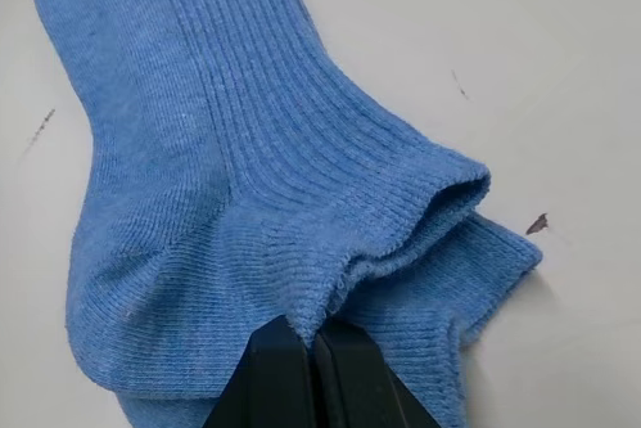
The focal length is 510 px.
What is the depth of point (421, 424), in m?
0.066
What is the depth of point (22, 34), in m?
0.202
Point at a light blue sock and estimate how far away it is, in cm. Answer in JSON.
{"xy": [256, 193], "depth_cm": 12.7}
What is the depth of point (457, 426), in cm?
9.2
